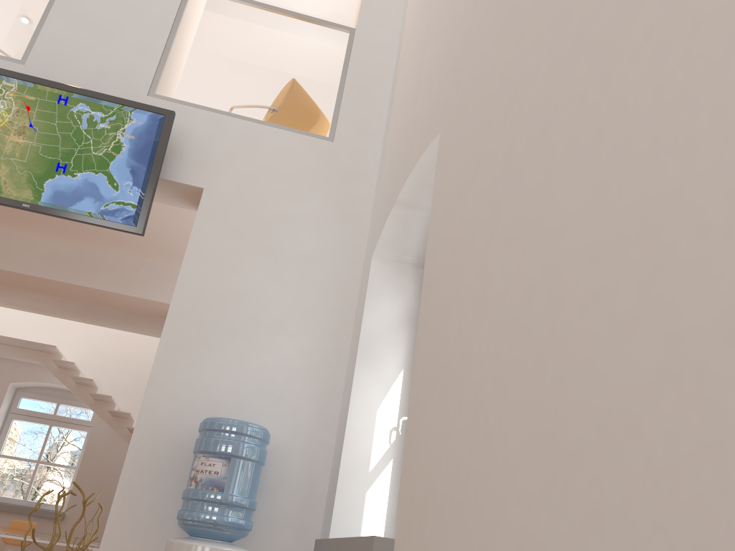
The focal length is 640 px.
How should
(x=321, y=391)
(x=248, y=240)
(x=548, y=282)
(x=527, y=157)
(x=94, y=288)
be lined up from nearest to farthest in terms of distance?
1. (x=548, y=282)
2. (x=527, y=157)
3. (x=321, y=391)
4. (x=248, y=240)
5. (x=94, y=288)

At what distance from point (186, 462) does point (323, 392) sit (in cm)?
86

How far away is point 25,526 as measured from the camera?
8.31 metres

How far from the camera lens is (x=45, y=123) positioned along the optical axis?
3.88m

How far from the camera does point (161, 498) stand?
3.41 m

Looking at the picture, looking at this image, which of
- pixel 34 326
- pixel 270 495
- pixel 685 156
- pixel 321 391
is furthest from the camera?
pixel 34 326

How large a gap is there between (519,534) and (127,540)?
2.74 metres

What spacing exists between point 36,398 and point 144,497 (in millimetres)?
7389

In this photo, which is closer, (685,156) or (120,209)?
(685,156)

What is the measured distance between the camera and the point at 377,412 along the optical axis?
3530 mm

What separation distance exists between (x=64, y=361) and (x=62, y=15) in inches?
215

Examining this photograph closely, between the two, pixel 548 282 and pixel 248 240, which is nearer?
pixel 548 282

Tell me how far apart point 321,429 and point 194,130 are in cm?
217

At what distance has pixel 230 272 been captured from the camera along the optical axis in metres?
3.98

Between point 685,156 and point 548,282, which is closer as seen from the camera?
point 685,156

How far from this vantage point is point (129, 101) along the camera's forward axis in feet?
13.0

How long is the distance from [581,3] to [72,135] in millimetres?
3349

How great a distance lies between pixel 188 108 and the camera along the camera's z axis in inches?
172

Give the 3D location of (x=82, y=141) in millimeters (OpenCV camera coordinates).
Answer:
(-1749, -821, 3903)

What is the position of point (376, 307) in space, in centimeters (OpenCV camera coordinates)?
(5, 19, 377)

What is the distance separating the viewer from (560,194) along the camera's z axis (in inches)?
53.3

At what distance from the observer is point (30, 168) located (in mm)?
3828

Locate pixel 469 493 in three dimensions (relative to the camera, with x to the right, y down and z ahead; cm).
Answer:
(24, 51, 149)
